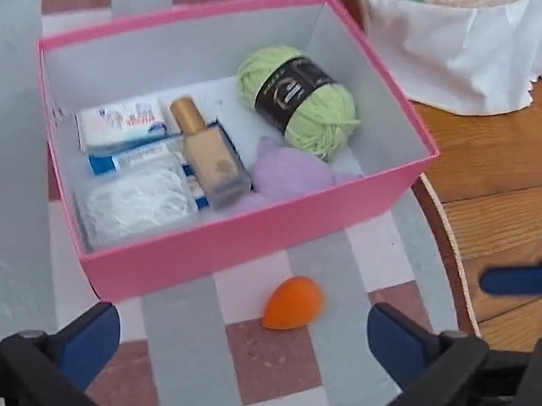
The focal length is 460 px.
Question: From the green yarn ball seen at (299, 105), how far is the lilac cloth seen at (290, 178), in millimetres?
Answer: Approximately 67 millimetres.

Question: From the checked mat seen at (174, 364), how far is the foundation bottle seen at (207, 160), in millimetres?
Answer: Approximately 171 millimetres.

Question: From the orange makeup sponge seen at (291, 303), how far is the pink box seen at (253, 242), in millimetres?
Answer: Approximately 57 millimetres.

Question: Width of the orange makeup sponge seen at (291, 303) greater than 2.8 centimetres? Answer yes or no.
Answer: Yes.

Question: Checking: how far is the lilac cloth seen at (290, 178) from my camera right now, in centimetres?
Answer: Approximately 39.2 centimetres.

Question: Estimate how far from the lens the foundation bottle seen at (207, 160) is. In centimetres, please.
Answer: Approximately 38.3 centimetres.

